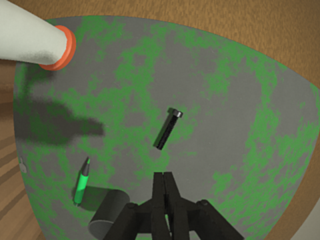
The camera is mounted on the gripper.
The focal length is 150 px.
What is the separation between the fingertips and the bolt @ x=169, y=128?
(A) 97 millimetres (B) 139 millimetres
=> (B) 139 millimetres
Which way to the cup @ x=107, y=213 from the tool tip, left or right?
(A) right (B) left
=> (B) left
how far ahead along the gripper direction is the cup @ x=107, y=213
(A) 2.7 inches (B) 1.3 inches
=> (A) 2.7 inches
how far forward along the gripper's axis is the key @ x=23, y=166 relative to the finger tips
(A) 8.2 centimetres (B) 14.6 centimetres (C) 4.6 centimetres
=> (B) 14.6 centimetres
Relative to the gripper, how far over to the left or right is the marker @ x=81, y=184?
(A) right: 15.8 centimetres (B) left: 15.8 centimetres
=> (B) left: 15.8 centimetres
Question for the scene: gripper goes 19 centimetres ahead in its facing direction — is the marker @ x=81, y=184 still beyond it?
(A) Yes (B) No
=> (B) No
